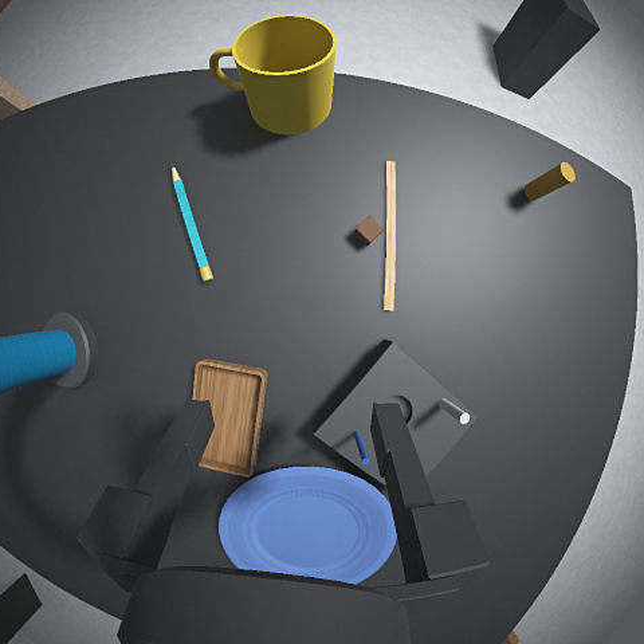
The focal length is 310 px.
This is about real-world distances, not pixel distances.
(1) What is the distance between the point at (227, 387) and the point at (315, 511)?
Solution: About 16.8 centimeters.
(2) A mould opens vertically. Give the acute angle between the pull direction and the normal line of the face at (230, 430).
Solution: About 0°.
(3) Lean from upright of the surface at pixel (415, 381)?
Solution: About 90°.
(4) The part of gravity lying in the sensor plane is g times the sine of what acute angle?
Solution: About 2°.
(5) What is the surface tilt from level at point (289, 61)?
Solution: About 90°.
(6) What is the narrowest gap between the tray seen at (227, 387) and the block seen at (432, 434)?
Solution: About 5.1 centimeters.
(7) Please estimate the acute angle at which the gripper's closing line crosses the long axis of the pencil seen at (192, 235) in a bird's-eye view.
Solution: About 68°.
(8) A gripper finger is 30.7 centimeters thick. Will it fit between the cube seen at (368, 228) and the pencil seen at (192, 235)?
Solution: No.
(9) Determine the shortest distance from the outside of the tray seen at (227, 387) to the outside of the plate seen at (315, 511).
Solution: About 0.4 centimeters.
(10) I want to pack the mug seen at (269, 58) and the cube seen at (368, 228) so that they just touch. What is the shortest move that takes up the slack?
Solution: About 12.0 centimeters.
